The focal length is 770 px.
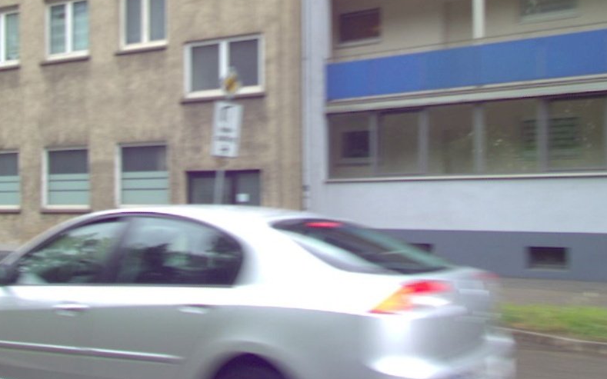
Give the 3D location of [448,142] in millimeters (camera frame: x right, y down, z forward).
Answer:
(2994, -965, 16500)

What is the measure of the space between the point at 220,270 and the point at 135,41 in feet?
44.2

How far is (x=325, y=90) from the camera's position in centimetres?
1633

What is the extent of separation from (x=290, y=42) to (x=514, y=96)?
452cm

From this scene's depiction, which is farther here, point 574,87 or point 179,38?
point 179,38

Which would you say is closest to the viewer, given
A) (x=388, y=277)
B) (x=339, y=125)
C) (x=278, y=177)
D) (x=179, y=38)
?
(x=388, y=277)

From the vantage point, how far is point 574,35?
13.8 metres

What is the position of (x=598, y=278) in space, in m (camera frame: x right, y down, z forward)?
(4.95, 1.47, 13.57)

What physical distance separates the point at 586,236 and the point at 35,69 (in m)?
12.5

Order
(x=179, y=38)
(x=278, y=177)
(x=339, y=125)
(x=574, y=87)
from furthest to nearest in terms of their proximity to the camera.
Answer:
1. (x=339, y=125)
2. (x=179, y=38)
3. (x=278, y=177)
4. (x=574, y=87)

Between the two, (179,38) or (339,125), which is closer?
(179,38)

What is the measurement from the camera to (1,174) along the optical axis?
61.0 feet

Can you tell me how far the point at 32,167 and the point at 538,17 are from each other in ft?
38.3

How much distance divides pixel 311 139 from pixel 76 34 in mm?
6268

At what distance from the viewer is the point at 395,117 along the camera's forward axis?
1695cm

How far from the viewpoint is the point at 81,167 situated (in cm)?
1746

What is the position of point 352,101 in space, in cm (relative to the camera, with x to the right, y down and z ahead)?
(97, -176, 1594)

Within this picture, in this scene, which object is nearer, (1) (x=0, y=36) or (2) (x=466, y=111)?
(2) (x=466, y=111)

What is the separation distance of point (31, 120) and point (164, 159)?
12.7 feet

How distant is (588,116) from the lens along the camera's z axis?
49.1 feet

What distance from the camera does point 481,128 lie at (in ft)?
52.7

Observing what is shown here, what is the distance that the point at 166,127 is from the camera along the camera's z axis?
53.5 feet

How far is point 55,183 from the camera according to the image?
58.4ft
